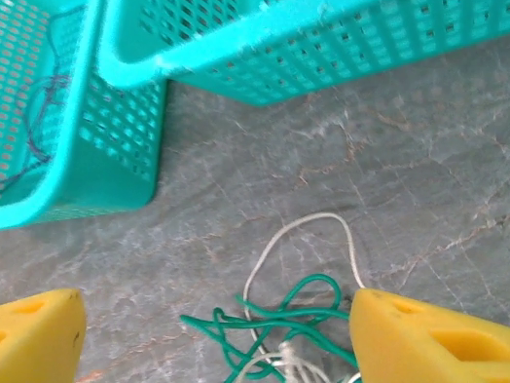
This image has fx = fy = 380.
From the fingertips, how far forward (along the gripper axis) is the teal basket seen at (8, 81)? about 34.1 centimetres
sideways move needed to align with the teal basket seen at (8, 81)? left: 22.7 centimetres
